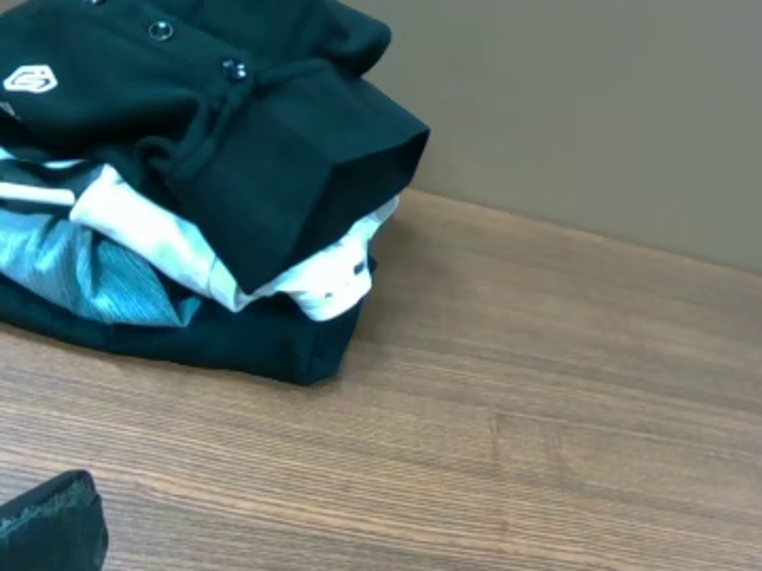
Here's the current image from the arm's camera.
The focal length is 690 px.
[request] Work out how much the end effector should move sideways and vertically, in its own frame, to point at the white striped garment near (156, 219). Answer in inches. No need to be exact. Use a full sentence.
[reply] The alignment correction needed for the white striped garment near (156, 219) in the tool frame is 5 in left and 2 in down.
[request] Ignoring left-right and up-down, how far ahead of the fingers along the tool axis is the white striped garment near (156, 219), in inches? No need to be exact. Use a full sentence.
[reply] Counting only the direction the gripper points, the white striped garment near (156, 219) is ahead of the jaw tips by 9 in.
